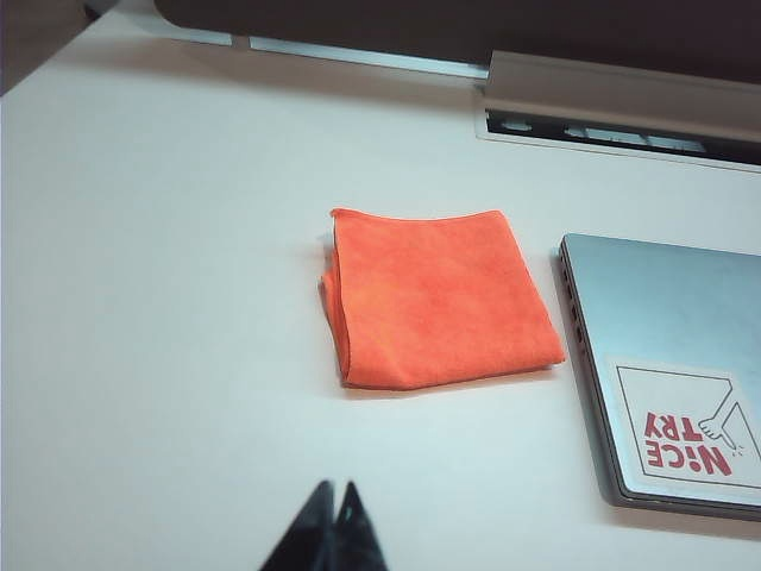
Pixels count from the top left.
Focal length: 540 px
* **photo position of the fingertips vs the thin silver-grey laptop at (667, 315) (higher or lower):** lower
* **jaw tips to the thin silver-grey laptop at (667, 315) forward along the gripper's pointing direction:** 279 mm
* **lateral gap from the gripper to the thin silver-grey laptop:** right: 212 mm
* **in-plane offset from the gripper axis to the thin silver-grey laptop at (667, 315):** right: 212 mm, down: 134 mm
